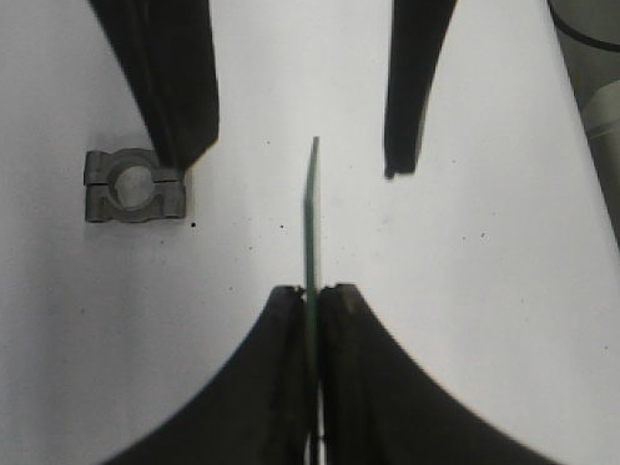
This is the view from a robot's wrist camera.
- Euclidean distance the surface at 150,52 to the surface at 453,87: 9.5 inches
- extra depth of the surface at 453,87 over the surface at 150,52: 8.3 inches
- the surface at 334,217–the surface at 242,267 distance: 2.2 inches
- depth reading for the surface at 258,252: 12.7 inches
